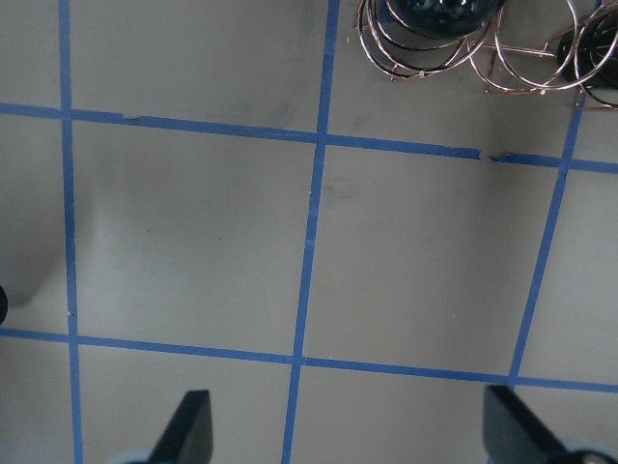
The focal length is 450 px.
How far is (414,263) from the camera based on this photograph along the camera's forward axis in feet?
1.51

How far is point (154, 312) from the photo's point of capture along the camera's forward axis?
47.8 centimetres

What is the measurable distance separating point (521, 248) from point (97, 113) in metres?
0.44

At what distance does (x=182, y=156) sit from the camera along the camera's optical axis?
1.430 feet

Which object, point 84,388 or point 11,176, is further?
point 84,388

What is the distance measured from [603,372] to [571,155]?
24.8 centimetres

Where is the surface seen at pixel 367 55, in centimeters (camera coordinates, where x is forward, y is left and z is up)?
(41.1, -4.9, 16.0)

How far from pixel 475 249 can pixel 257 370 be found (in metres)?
0.27

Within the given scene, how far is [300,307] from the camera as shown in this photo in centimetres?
47.5

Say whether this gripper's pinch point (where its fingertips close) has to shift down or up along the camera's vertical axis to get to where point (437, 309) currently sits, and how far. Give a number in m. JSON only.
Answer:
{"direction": "down", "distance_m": 0.025}

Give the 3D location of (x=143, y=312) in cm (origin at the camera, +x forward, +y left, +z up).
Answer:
(47.9, 18.4, -9.0)

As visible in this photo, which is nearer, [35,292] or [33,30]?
[33,30]

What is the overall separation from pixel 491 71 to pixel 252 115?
227mm

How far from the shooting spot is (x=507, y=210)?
44.5cm

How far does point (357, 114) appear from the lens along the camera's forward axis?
0.42 meters

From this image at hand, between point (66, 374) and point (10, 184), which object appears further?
point (66, 374)

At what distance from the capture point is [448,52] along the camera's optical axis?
0.41 meters

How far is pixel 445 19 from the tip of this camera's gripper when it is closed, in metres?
0.21

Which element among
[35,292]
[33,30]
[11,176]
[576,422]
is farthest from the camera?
[576,422]

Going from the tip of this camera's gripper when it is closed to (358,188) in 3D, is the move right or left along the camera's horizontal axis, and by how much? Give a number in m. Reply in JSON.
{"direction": "right", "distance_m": 0.033}

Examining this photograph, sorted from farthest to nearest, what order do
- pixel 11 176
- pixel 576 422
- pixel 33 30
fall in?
pixel 576 422, pixel 11 176, pixel 33 30

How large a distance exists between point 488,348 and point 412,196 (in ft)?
0.62

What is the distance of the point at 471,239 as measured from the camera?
45.3 centimetres

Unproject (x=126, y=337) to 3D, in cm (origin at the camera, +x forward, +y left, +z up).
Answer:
(48.7, 20.5, -11.9)

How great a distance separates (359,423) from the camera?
511 mm

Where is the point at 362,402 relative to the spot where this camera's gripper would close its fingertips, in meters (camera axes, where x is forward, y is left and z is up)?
(0.344, -0.043, -0.136)

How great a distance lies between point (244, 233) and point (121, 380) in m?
0.23
